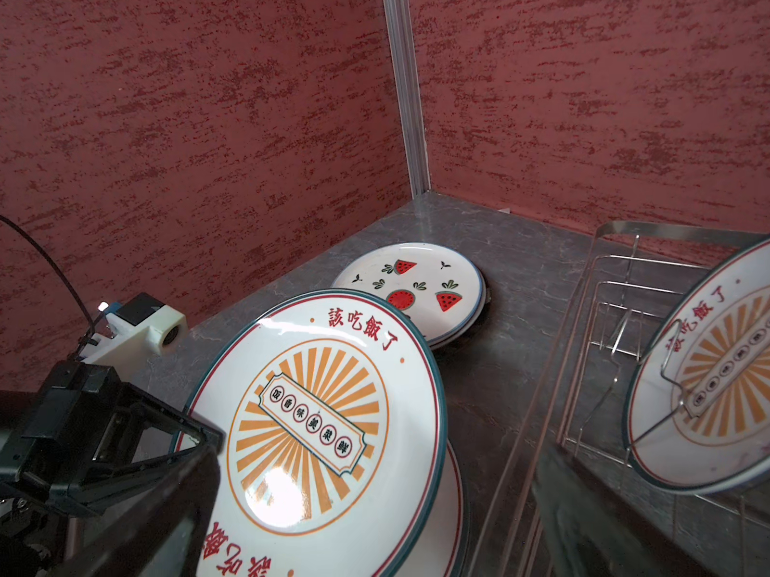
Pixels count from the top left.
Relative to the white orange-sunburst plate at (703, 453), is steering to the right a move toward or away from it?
toward
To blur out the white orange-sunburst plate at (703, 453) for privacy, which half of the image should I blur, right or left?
right
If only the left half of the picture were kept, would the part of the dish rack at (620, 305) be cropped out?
yes
